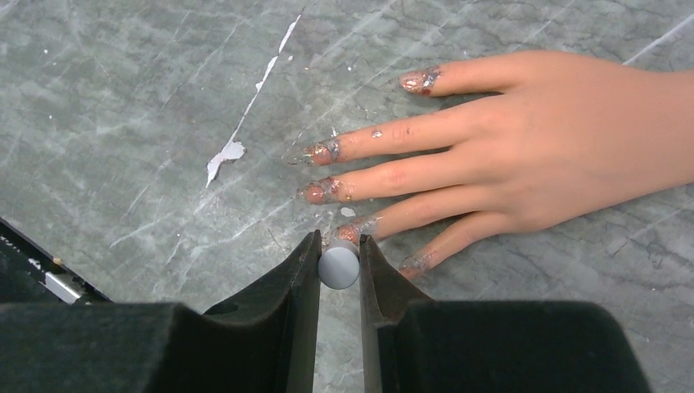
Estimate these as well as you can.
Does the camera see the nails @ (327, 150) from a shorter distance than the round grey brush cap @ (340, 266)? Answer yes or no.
no
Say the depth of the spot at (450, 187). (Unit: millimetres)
approximately 176 mm
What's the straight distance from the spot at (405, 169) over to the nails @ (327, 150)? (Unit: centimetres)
approximately 4.0 cm
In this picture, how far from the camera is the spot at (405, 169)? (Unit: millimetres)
approximately 177 mm
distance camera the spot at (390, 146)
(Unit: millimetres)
approximately 175 mm
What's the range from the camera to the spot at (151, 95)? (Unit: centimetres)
approximately 22.6 cm
